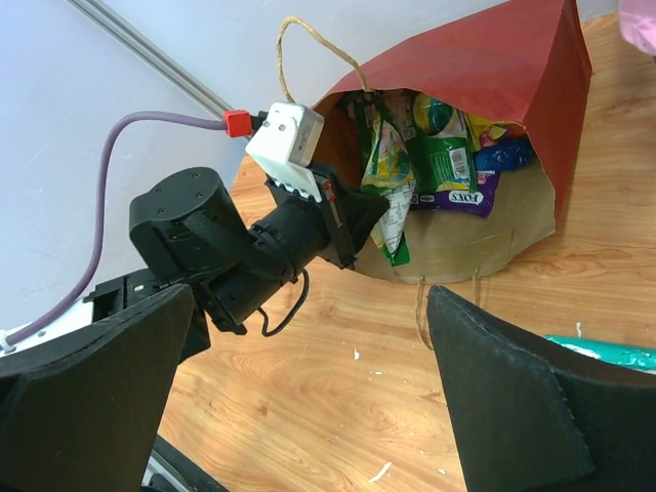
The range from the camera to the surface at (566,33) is 369 millimeters.
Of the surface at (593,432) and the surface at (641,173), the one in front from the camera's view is the surface at (593,432).
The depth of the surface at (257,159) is 310 millimeters.
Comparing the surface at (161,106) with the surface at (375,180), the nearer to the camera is the surface at (375,180).
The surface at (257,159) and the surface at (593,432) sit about 283 millimeters from each other.
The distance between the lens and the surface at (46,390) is 73 millimeters.
